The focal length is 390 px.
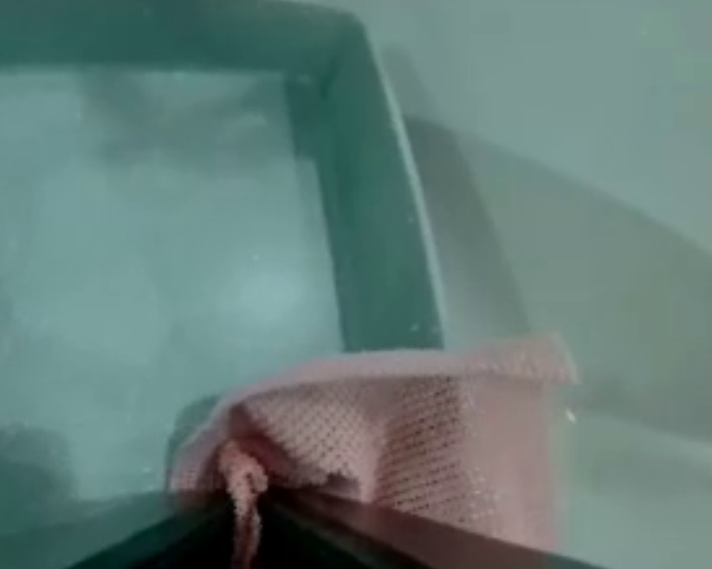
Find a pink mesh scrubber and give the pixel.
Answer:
(427, 442)

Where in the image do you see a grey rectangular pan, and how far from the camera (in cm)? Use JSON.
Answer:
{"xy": [105, 261], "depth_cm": 10.1}

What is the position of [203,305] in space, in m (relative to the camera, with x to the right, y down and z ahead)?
(-0.046, 0.006, 0.112)

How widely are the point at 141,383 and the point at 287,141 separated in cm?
9.9

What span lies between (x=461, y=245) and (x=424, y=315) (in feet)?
0.191

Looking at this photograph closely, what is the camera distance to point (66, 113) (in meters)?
0.102

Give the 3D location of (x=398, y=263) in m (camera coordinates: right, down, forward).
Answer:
(0.013, -0.006, 0.118)

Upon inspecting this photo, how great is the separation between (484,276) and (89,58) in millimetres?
168

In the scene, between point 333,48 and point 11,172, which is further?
point 333,48

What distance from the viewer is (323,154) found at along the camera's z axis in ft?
0.473

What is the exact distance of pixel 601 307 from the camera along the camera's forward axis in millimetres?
133

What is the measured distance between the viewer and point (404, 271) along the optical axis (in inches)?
4.58

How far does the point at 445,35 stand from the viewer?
0.128 meters

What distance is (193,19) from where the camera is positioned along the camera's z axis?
0.109m

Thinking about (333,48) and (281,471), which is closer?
(281,471)

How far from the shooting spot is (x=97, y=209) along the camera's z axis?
0.102m

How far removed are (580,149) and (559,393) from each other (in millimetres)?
90

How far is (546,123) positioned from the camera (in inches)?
4.78

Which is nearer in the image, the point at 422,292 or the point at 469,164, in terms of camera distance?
the point at 422,292
